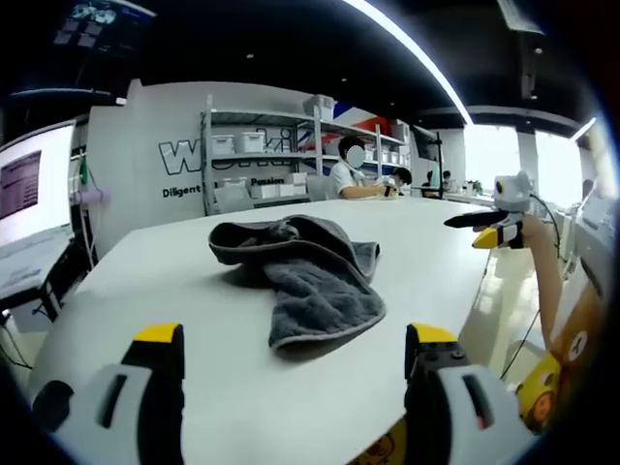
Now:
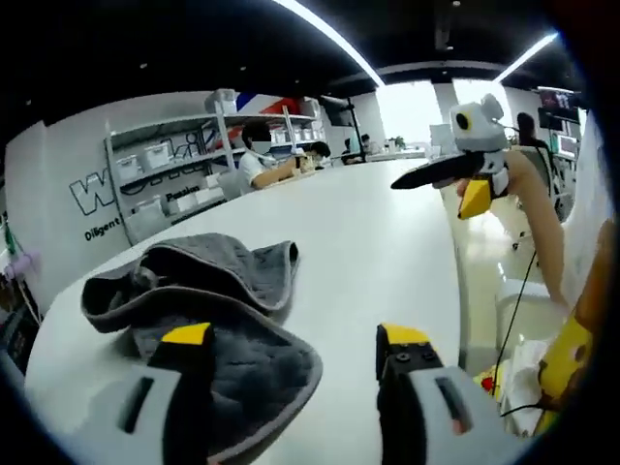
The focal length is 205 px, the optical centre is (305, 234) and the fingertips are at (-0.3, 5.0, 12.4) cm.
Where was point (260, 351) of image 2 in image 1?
[353, 292]
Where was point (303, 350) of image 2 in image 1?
[378, 299]
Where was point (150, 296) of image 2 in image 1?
[293, 244]
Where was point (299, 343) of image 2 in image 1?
[376, 296]
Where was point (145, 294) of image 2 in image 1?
[289, 242]
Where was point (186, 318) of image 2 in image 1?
[311, 263]
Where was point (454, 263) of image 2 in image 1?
[478, 288]
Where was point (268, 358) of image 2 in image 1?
[358, 297]
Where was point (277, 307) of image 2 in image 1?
[366, 275]
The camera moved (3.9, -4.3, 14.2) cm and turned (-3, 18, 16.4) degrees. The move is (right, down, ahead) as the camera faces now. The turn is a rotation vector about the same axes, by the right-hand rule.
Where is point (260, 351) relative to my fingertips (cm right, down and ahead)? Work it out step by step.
Match in image 1: (353, 292)
Lens distortion: too large to triangulate
Estimated depth ≈ 16.0 cm
Right of the camera ≈ -4.1 cm
Down from the camera ≈ 10.6 cm
Offset = (right, down, depth) - fingertips = (-4.1, 10.6, 16.0) - (-0.3, 5.0, 12.4) = (-3.8, 5.6, 3.6) cm
Would closing now pinch that exact spot? no
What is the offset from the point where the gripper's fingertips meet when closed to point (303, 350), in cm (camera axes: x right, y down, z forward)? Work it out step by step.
Match in image 1: (378, 299)
Lens distortion: too large to triangulate
Estimated depth ≈ 15.8 cm
Right of the camera ≈ -0.1 cm
Down from the camera ≈ 10.1 cm
Offset = (right, down, depth) - fingertips = (-0.1, 10.1, 15.8) - (-0.3, 5.0, 12.4) = (0.2, 5.1, 3.4) cm
Would closing now pinch that exact spot? no
